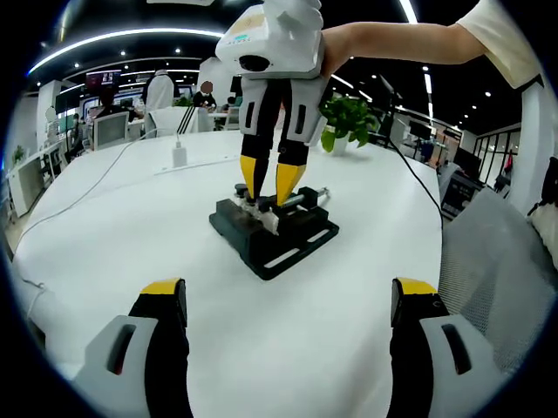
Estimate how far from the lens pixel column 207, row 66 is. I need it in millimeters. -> 3781 mm.
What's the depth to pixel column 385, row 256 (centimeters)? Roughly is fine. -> 23 cm.
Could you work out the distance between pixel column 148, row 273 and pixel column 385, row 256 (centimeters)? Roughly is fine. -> 31 cm.
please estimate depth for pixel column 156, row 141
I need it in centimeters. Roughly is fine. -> 72 cm.
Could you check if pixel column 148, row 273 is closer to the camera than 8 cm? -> Nope.
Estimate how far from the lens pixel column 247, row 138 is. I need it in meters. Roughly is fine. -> 0.17 m.
